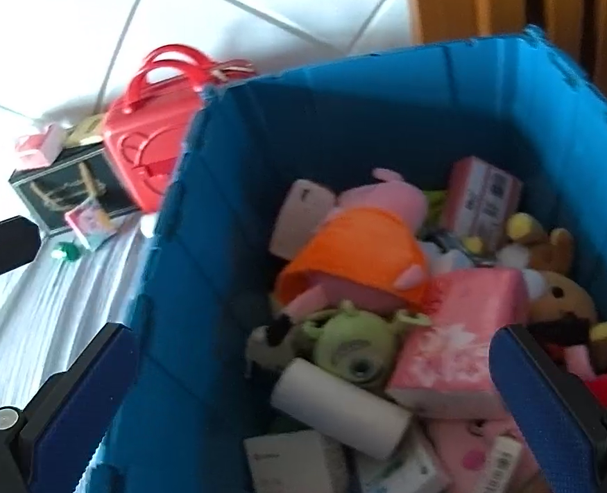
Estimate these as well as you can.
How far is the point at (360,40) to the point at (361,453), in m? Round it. 0.75 meters
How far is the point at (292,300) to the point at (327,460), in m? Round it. 0.15 meters
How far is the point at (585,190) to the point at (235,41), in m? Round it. 0.68 meters
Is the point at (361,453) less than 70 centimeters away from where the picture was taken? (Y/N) Y
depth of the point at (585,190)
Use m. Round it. 0.35 meters
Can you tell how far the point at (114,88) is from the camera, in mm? 796 millimeters
